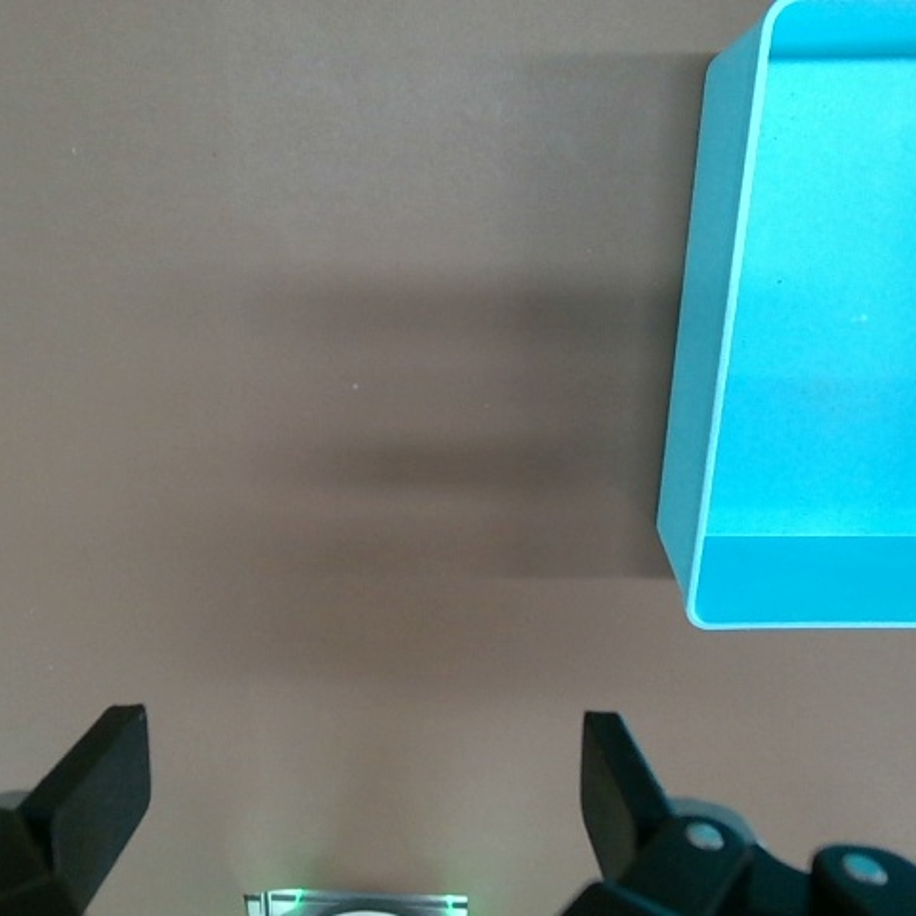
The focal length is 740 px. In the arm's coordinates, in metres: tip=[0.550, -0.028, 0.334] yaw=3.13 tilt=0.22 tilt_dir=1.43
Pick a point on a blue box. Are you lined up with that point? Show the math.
Blue box: at (846, 468)
Going straight down, the gripper lands at: (412, 385)
Gap right in the picture ≈ 0.292 m
Gap up in the picture ≈ -0.058 m
Picture right, in the arm's axes = (cos(yaw), sin(yaw)) = (cos(3.13), sin(3.13)) = (-1.000, 0.012)
Picture up, in the arm's axes = (-sin(yaw), cos(yaw)) = (-0.012, -1.000)
Move = gap right × picture right + gap up × picture up = 0.292 × (-1.000, 0.012) + (-0.058) × (-0.012, -1.000) = (-0.291, 0.062) m
New position = tip + move = (0.550, -0.028) + (-0.291, 0.062) = (0.259, 0.034) m
Distance to move = √((-0.291)² + 0.062²) = 0.298 m
Lined up (within 0.02 m)? 0.298 ≥ 0.02, so no
